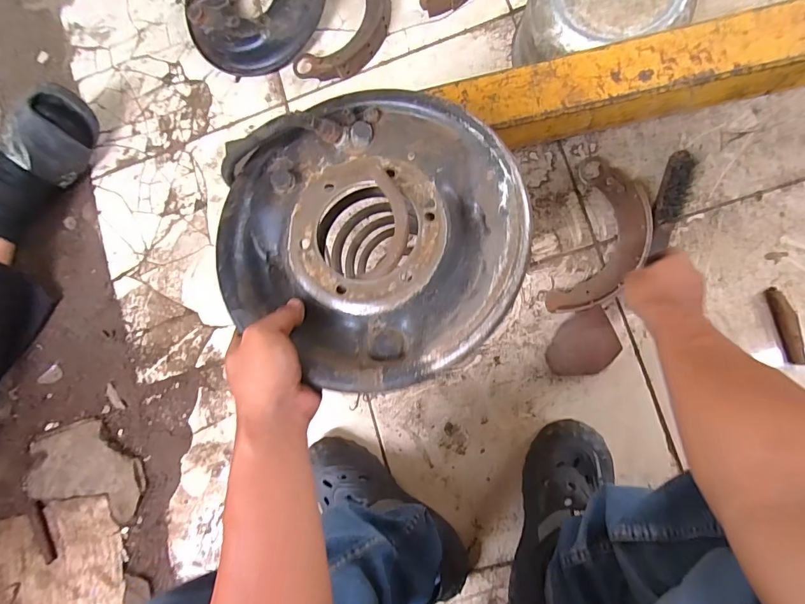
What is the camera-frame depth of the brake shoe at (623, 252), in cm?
60.2
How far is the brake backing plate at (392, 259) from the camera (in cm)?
35.0
